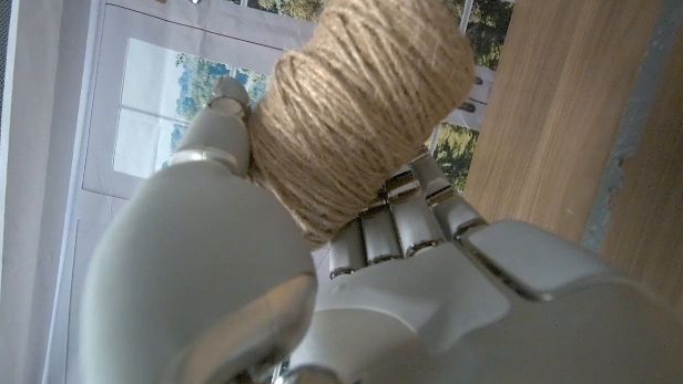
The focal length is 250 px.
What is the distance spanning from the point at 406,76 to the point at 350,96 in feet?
0.063

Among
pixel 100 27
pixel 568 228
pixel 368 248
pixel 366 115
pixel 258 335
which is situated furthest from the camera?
pixel 100 27

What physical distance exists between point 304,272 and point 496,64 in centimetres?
55.5

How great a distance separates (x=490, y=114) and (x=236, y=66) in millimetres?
476

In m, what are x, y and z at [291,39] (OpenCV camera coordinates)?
(-0.094, -0.260, 0.463)

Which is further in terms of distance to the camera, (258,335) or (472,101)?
(472,101)

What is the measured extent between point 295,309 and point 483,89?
0.538m

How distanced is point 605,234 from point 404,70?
0.253 meters

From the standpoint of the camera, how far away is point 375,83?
8.3cm

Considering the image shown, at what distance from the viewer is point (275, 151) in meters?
0.091

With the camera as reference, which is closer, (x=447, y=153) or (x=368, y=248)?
(x=368, y=248)

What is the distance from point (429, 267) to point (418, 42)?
0.213 ft

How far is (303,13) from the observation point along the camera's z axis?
0.459 m

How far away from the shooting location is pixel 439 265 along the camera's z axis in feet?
0.222

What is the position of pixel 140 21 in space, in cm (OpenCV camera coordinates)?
(-37.7, -29.3, 46.5)

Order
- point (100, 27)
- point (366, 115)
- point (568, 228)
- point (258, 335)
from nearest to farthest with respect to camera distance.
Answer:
point (258, 335), point (366, 115), point (568, 228), point (100, 27)

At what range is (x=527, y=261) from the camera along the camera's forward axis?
0.061 meters

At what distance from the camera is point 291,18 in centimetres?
46.0

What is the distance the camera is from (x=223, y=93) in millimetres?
100

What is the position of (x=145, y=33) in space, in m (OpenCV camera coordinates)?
(-0.368, -0.273, 0.467)

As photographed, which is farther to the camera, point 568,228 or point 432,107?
point 568,228

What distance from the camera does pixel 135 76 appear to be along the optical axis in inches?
18.58

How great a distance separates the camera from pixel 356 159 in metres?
0.092
